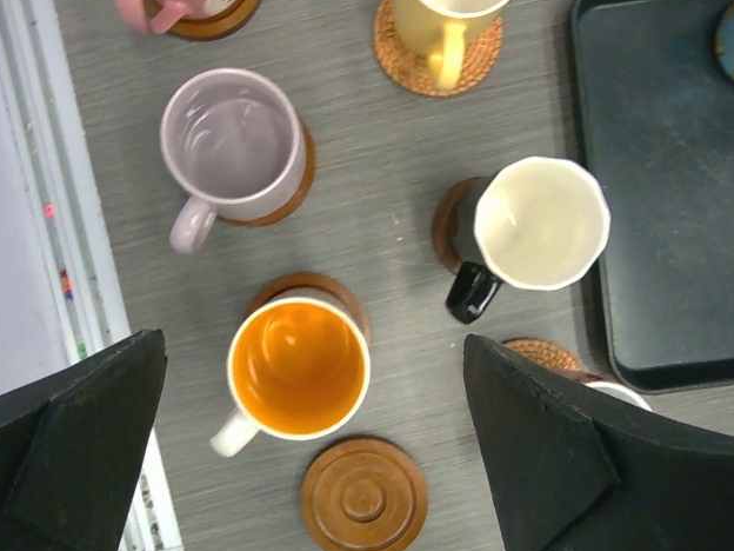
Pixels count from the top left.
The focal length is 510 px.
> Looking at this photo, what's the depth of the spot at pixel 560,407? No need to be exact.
9 centimeters
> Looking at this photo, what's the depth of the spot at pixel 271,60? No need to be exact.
42 centimeters
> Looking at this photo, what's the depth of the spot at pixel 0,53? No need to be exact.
42 centimeters
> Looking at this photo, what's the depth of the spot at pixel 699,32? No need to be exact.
45 centimeters
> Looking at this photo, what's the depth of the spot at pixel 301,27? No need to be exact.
42 centimeters
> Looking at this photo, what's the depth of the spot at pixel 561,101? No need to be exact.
45 centimeters
